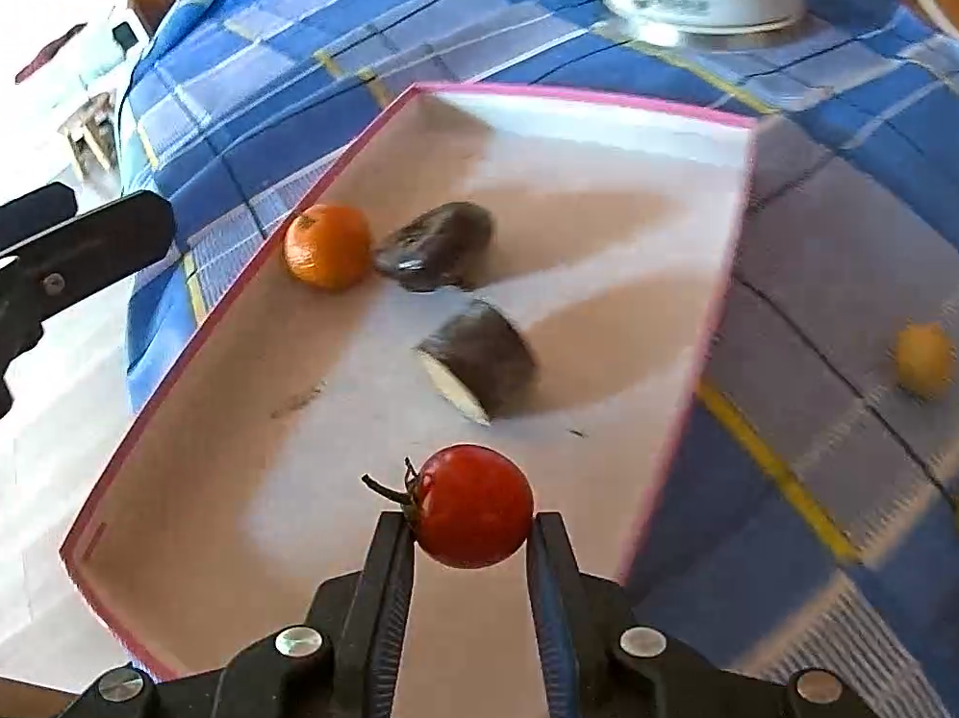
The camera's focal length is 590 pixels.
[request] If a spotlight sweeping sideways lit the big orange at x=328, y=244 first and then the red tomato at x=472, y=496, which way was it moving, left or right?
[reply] right
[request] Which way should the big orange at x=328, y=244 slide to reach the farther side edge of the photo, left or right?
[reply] right
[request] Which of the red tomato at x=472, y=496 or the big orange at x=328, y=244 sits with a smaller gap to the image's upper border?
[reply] the big orange
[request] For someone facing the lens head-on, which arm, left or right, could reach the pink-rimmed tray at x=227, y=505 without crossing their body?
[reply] right
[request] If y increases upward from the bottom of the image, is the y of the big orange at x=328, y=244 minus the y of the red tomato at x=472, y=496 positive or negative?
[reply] positive
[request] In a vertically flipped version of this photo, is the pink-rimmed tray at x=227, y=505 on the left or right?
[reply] left
